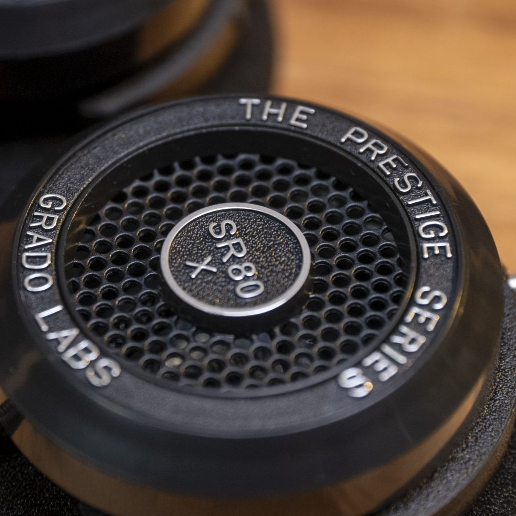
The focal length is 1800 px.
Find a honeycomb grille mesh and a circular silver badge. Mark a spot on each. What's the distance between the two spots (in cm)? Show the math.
Honeycomb grille mesh: at (218, 355), depth: about 20.0 cm
Circular silver badge: at (236, 265), depth: about 20.5 cm
Difference in the image plane: about 1.0 cm
Depth difference = 20.5 - 20.0 = 0.5 cm
Total distance = sqrt(difference in the image plane^2 + depth difference^2) = sqrt(1.0^2 + 0.5^2) = 1.1 cm
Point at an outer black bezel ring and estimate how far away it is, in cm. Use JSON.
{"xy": [214, 433], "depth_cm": 19.1}
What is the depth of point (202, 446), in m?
0.191
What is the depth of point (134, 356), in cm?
20.0
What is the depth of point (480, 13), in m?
0.288
